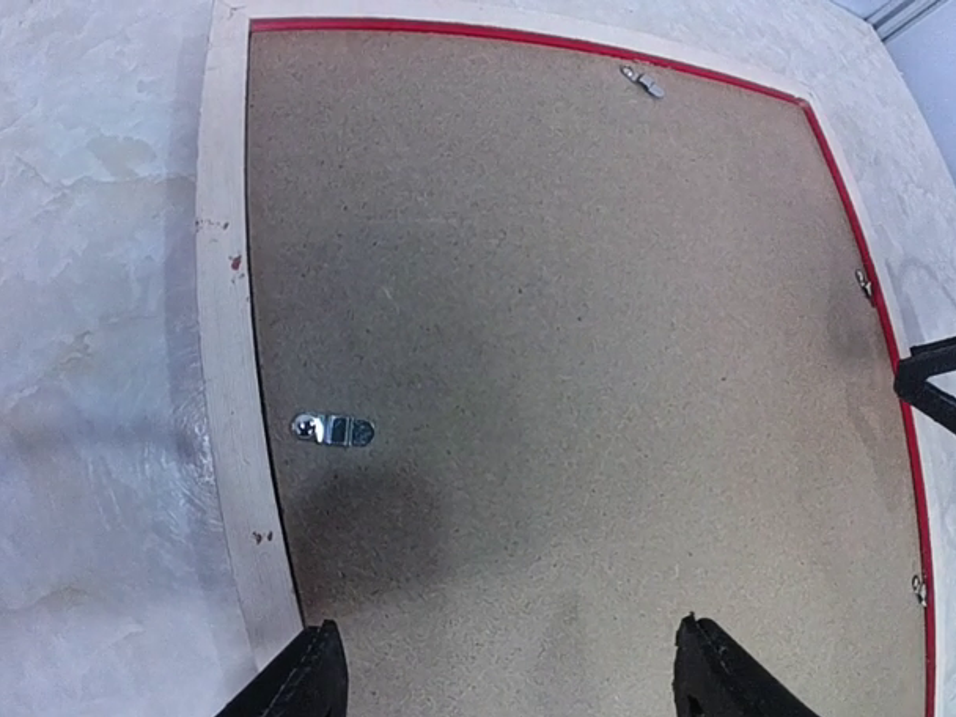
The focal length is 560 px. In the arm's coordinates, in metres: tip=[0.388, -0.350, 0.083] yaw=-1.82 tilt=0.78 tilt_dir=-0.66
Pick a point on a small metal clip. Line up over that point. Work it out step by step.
Small metal clip: at (319, 428)
Spot straight below the gripper: (428, 604)
Gap right in the picture ≈ -0.031 m
Gap up in the picture ≈ 0.050 m
Picture right, in the arm's axes = (cos(yaw), sin(yaw)) = (cos(-1.82), sin(-1.82)) = (-0.247, -0.969)
Picture up, in the arm's axes = (-sin(yaw), cos(yaw)) = (0.969, -0.247)
Move = gap right × picture right + gap up × picture up = -0.031 × (-0.247, -0.969) + 0.050 × (0.969, -0.247) = (0.056, 0.018) m
Target = tip + move = (0.388, -0.350) + (0.056, 0.018) = (0.444, -0.332) m
Distance to move = √(0.056² + 0.018²) = 0.059 m
Lined up to begin with (within 0.02 m)? 0.059 ≥ 0.02, so no
